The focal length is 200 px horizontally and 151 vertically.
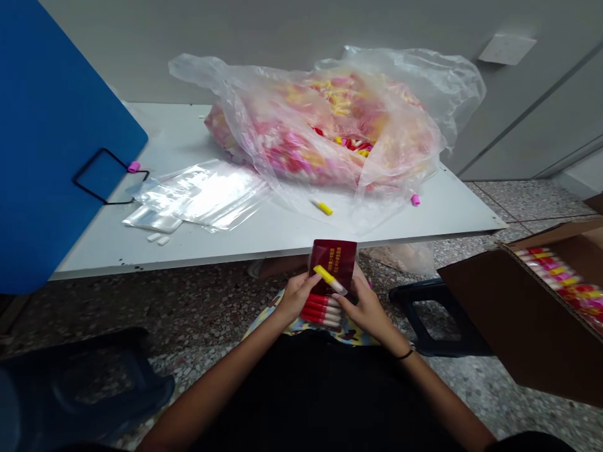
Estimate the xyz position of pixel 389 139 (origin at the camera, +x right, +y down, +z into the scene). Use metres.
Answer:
(0.242, -0.313, 0.514)

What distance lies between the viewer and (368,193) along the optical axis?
0.48 m

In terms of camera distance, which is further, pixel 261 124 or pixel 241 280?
pixel 241 280

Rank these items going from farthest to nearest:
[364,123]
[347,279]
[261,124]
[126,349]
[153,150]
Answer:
[126,349], [153,150], [364,123], [261,124], [347,279]

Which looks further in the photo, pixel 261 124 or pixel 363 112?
pixel 363 112

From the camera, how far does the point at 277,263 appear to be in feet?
2.46

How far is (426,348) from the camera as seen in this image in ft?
2.51

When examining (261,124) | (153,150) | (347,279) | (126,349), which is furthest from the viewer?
(126,349)

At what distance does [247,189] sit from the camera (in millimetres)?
512

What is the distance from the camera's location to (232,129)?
0.47 meters

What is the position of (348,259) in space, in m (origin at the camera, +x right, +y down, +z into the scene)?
(0.082, 0.078, 0.338)

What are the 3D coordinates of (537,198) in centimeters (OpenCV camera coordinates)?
(228.8, -35.4, 168.5)

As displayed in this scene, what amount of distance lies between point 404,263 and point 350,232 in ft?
2.57

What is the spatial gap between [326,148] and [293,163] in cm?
9.5

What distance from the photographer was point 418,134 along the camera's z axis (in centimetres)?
47.9

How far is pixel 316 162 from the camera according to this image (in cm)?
48.7

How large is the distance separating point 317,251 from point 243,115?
16.60 inches

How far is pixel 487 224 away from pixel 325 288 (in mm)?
494

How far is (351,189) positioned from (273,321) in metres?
0.41

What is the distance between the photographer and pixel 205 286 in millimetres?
994

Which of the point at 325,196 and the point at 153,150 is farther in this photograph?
the point at 153,150

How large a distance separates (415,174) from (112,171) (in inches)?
28.66

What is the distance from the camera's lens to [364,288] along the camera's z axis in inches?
12.83
